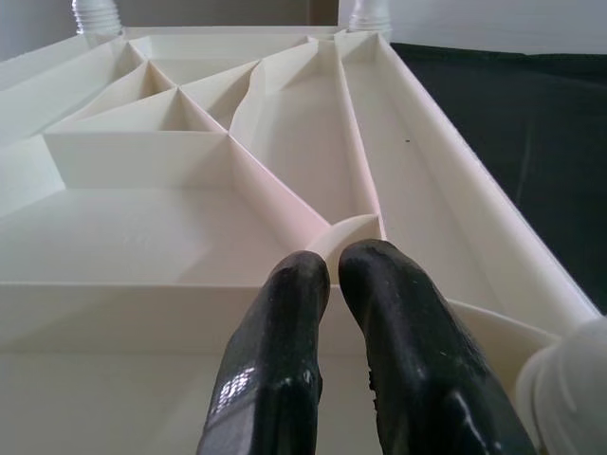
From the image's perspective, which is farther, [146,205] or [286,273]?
[146,205]

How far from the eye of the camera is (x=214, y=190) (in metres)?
0.182

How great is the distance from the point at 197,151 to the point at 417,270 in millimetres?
127

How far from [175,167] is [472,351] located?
15.4 centimetres

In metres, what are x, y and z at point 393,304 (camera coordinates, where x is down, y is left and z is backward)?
(0.015, -0.016, -0.069)

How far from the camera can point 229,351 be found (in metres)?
0.069

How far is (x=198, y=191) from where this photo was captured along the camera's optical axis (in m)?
0.182

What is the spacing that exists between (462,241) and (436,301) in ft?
0.296

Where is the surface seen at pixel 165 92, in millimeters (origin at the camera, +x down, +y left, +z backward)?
(-73, 77, -213)

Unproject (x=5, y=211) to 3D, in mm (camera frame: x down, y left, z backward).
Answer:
(-5, 126, -161)

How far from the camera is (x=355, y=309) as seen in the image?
0.283 ft

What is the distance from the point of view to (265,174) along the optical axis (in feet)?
0.522

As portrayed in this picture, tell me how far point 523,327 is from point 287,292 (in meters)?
0.065

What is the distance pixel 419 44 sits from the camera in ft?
1.355

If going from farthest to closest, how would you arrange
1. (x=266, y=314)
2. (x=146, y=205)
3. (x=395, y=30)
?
(x=395, y=30), (x=146, y=205), (x=266, y=314)

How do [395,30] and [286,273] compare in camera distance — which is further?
[395,30]

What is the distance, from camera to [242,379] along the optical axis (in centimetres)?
6.0

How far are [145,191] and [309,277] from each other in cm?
13.3

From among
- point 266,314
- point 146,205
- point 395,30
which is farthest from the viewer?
point 395,30

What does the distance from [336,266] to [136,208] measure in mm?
117

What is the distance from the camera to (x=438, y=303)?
0.070 metres

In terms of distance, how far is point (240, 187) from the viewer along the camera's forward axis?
178mm

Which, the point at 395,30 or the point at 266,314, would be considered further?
the point at 395,30
